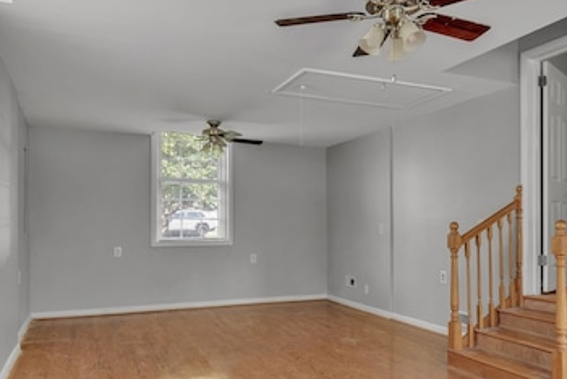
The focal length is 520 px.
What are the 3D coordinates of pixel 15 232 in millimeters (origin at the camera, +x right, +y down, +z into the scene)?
(-2298, 384, 4586)

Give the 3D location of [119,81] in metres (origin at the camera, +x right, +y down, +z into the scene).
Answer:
(-1.32, -0.86, 4.35)

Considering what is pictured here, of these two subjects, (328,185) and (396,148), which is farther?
(328,185)

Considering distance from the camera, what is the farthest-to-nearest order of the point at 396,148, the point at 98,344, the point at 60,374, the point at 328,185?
the point at 328,185
the point at 396,148
the point at 98,344
the point at 60,374

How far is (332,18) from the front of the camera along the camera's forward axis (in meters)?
2.48

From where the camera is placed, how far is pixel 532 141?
4249 millimetres

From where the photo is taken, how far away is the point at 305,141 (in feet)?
23.5

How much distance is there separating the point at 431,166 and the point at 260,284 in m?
3.08

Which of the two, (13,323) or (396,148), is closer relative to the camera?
(13,323)

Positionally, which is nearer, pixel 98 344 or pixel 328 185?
pixel 98 344

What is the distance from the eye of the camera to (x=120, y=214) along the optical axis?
6641 millimetres

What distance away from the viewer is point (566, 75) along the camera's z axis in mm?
4726

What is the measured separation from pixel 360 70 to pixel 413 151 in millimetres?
2010

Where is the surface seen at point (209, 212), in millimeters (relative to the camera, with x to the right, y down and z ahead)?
(-995, 338, 7142)

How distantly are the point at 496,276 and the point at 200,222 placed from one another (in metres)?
3.97

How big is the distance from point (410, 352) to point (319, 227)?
11.2 ft

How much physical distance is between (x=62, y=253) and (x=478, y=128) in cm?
493

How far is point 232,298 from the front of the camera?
23.3ft

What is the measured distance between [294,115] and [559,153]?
2594mm

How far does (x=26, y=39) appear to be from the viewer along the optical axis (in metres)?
3.43

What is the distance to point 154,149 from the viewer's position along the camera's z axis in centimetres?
682

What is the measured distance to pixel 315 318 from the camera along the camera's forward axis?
6087mm

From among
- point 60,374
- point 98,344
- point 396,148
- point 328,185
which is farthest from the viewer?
point 328,185
